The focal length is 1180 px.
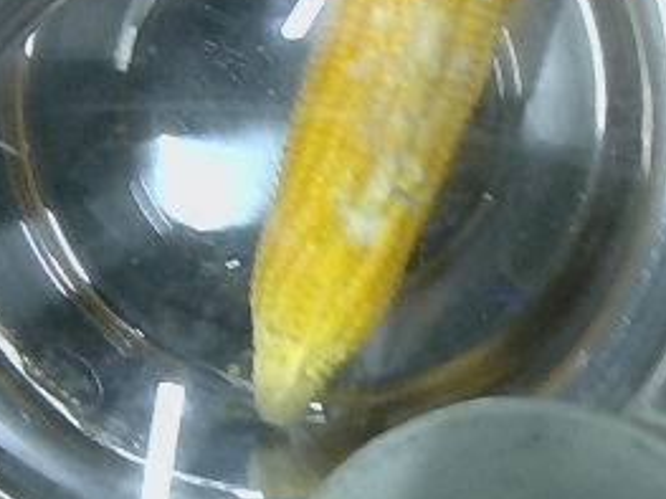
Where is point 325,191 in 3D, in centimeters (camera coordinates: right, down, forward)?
(-0.2, -1.7, 33.9)

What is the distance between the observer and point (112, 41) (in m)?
0.35

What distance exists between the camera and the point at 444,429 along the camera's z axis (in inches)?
6.53

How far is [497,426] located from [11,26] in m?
0.10

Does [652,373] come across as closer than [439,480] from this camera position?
No

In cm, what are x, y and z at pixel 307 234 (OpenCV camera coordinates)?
(-0.7, -0.4, 34.3)

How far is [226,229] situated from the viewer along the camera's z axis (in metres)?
0.36

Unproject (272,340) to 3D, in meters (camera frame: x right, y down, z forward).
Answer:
(-0.018, 0.027, 0.352)

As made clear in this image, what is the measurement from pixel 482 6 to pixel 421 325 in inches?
3.79

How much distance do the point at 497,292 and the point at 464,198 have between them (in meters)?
0.03

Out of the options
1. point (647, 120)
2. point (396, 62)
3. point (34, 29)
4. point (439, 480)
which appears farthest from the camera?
point (396, 62)

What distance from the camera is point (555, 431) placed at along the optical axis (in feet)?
0.54

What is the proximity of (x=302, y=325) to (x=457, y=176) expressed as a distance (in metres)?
0.06

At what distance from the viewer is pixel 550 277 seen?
0.33m

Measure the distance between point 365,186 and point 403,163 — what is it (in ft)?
0.04

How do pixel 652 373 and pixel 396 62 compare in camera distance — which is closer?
pixel 652 373

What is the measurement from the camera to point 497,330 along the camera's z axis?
34.1 centimetres

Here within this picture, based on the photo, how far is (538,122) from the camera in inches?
13.23

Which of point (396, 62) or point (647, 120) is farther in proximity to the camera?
point (396, 62)

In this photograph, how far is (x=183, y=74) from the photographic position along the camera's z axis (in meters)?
0.35

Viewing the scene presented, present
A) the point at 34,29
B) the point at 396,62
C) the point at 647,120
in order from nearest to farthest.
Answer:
the point at 34,29 → the point at 647,120 → the point at 396,62

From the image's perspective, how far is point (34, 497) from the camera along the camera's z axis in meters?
0.30
